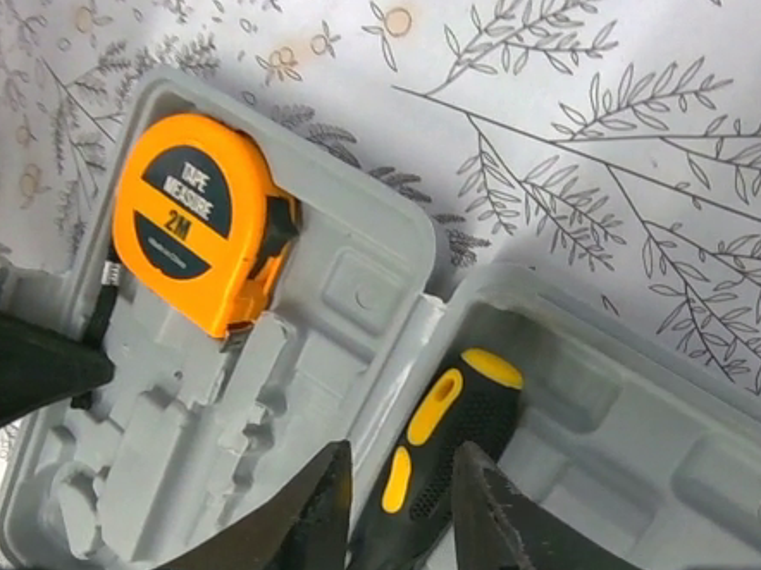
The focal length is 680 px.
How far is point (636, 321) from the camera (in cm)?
17.8
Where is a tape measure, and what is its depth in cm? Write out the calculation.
Pixel: (204, 228)
Edge pixels: (128, 160), (278, 272)
Apparent size = √((278 - 128)² + (272 - 160)²) = 187 px
True size ≈ 6.0 cm
Distance = focal length × true size / apparent size = 680 × 6.0 / 187 = 21.8 cm
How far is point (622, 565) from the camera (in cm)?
8.0
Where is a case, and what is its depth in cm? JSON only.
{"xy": [682, 472], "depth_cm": 16.7}
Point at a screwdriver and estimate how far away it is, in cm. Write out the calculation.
Pixel: (472, 400)
Edge pixels: (377, 479), (446, 525)
Apparent size = √((446 - 377)² + (525 - 479)²) = 83 px
True size ≈ 2.3 cm
Distance = focal length × true size / apparent size = 680 × 2.3 / 83 = 18.8 cm
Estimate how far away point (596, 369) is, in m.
0.175
